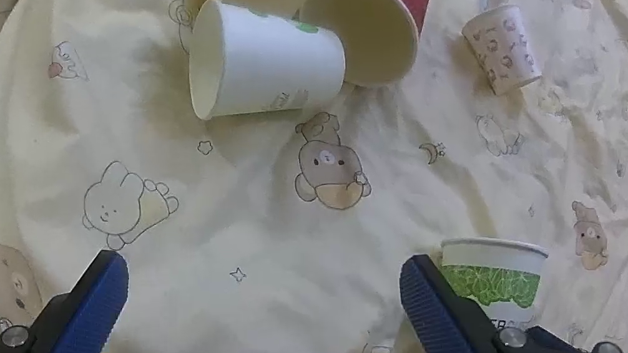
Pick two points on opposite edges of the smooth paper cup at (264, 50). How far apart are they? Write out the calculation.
Real size ≈ 5.5 cm
Opposite edges: (260, 14), (271, 110)
Size in pixels = sqrt((271 - 260)^2 + (110 - 14)^2) = 97 px
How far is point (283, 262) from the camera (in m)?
0.208
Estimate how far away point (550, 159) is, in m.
0.296
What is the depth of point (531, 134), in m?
0.302
